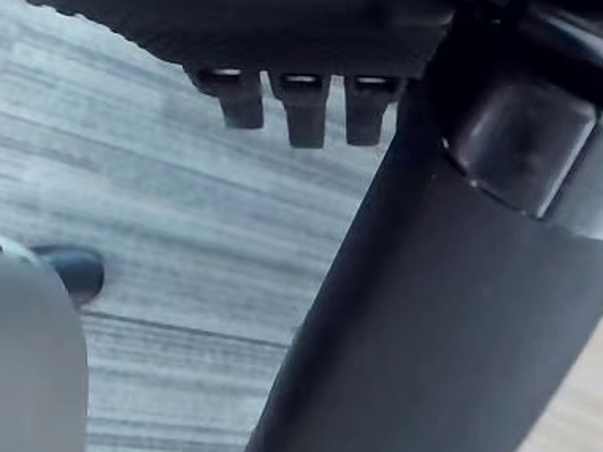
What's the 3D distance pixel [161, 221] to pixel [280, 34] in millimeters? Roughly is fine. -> 568 millimeters
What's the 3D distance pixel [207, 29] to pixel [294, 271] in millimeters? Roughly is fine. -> 592 millimeters
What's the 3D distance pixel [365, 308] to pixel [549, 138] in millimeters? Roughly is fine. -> 27 millimeters
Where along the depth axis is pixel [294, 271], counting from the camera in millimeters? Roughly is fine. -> 649 millimeters
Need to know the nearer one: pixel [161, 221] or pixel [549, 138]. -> Pixel [549, 138]
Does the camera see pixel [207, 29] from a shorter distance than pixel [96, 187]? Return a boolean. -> True
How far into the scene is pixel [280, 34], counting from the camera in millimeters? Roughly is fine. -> 63 millimeters
